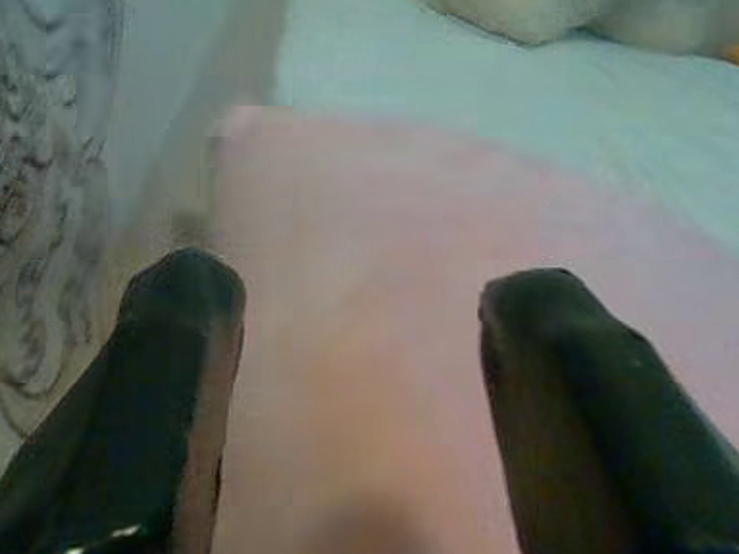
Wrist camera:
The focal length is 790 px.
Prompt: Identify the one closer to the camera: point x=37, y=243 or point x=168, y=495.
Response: Point x=168, y=495

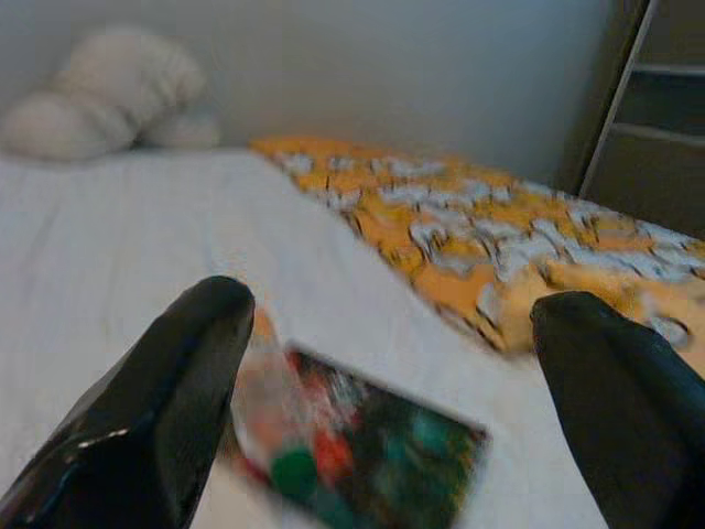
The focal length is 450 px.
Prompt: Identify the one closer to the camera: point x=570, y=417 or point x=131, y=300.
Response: Point x=570, y=417

